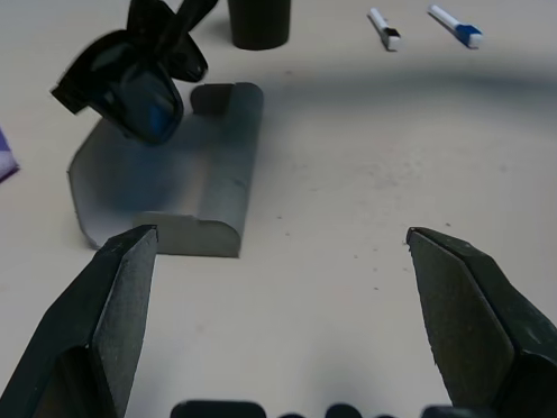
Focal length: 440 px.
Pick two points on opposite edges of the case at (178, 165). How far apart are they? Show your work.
True span ≈ 9.8 cm
Opposite edges: (73, 157), (253, 172)
Apparent span = √((253 - 73)² + (172 - 157)²) = 181 px
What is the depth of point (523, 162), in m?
0.27
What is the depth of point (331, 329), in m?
0.19
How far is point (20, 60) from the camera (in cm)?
46.2
